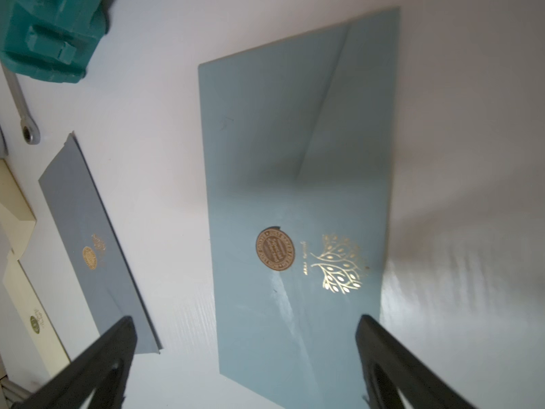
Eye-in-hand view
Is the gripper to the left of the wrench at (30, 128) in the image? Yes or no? no
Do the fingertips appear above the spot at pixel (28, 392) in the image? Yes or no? Yes.
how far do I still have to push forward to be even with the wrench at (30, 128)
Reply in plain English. Around 20 cm forward.
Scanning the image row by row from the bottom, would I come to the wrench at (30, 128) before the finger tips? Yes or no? No.
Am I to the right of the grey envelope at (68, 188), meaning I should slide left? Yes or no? yes
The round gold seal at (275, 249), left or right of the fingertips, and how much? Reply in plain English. Close to 2 cm right.
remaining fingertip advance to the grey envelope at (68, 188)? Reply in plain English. About 17 cm along the axis.
